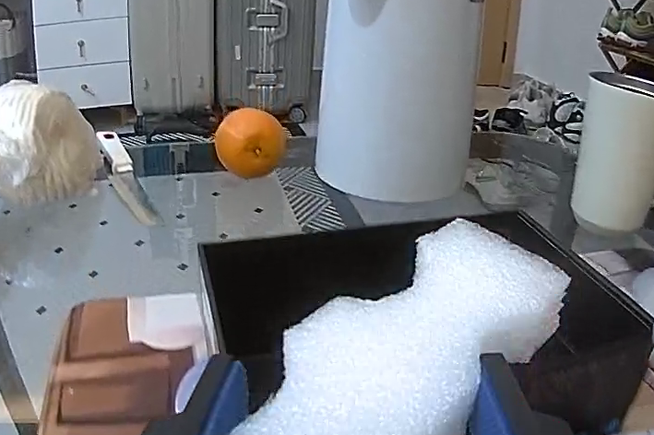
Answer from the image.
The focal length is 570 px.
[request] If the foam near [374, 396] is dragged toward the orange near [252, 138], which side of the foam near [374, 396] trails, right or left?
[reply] right
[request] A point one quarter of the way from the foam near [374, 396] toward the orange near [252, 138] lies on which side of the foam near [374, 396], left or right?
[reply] left
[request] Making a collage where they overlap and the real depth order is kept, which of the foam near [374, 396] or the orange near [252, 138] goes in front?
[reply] the foam
